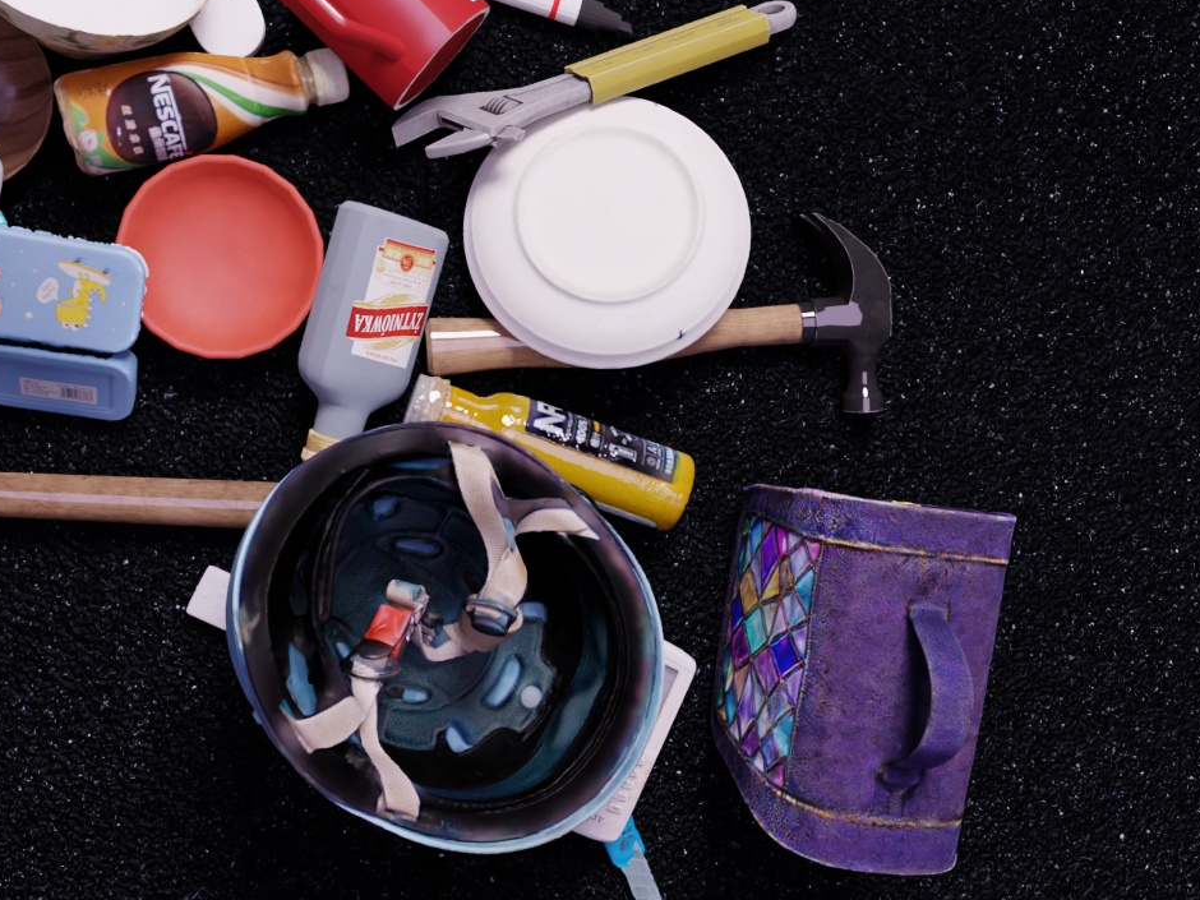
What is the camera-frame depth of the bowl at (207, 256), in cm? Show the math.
Edge pixels: (115, 240), (322, 240)
Real span across the view: about 12.7 cm
Span in pixels = 322 - 115 = 207 px
Focal length: about 1170 px
Distance = focal length * real span / span in pixels = 1170 * 12.7 / 207 = 71.8 cm
